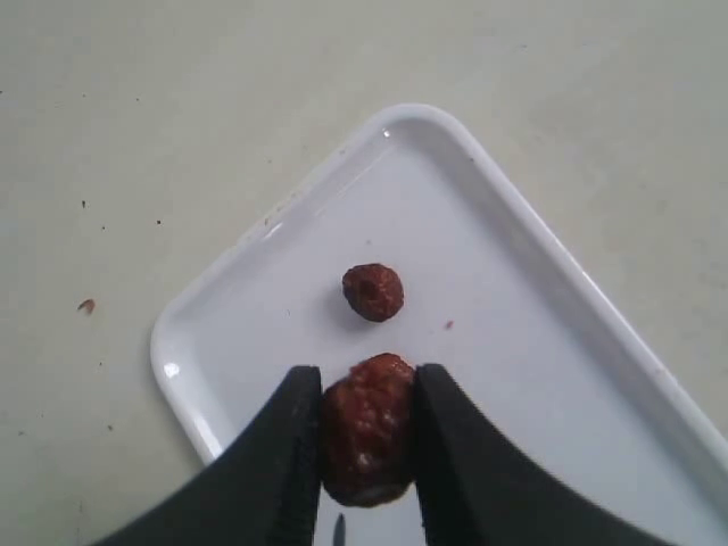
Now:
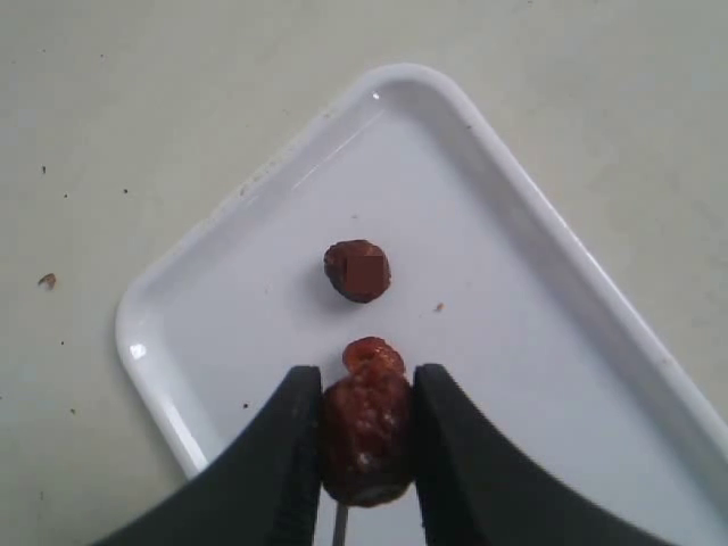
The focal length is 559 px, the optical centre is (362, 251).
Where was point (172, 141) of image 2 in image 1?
[201, 176]
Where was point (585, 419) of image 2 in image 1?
[586, 426]
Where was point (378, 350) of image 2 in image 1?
[393, 365]
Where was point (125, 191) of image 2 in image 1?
[158, 222]
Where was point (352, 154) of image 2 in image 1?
[366, 185]
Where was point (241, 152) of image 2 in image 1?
[265, 185]
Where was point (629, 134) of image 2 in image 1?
[618, 164]
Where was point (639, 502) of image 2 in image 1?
[639, 504]
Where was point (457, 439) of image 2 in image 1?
on the gripper
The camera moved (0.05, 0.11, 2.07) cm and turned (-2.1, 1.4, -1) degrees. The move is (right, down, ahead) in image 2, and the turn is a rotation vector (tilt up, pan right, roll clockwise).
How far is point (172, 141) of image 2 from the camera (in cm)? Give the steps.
Same point in image 1: (201, 176)
Lens distortion: small
Without the rotation = (201, 176) rotated by (2.1, -1.4, 1) degrees = (187, 151)
Parallax in x = 187 - 172 = 15 px
Pixels from centre = 187 - 362 = -175 px
Depth = (focal length * move right - pixels from centre * move ahead) / parallax = (559 * 0.05 - (-175) * 2.07) / 15 = (27.95 - (-362.25)) / 15 = 390.2 / 15 = 26.0 cm
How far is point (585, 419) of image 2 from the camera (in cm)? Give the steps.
Same point in image 1: (586, 426)
Lens distortion: small
Without the rotation = (586, 426) rotated by (2.1, -1.4, 1) degrees = (565, 406)
Parallax in x = 565 - 585 = -20 px
Pixels from centre = 565 - 362 = 203 px
Depth = (focal length * move right - pixels from centre * move ahead) / parallax = (559 * 0.05 - 203 * 2.07) / (-20) = (27.95 - 420.21) / (-20) = -392.26 / (-20) = 19.6 cm
